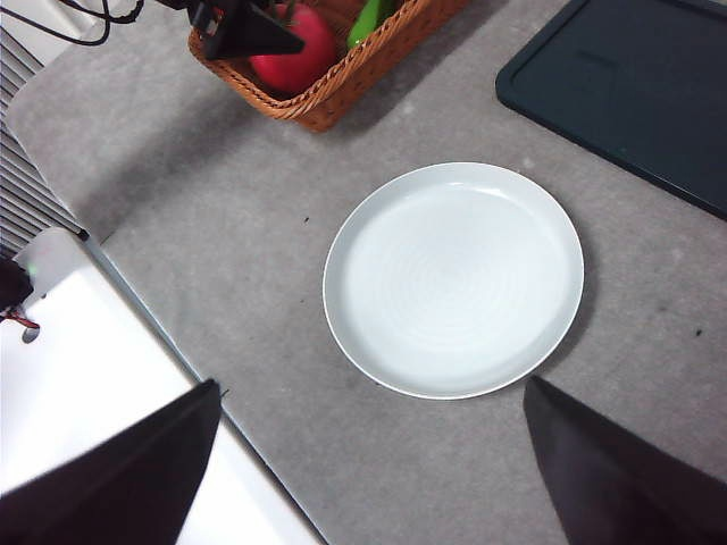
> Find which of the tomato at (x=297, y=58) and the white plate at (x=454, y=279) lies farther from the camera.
The tomato is the more distant one.
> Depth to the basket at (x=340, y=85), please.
Its depth is about 42.5 cm.
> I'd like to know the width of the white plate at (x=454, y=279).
Around 18.6 cm across.
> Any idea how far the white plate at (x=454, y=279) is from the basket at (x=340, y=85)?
I'd say 18.9 cm.
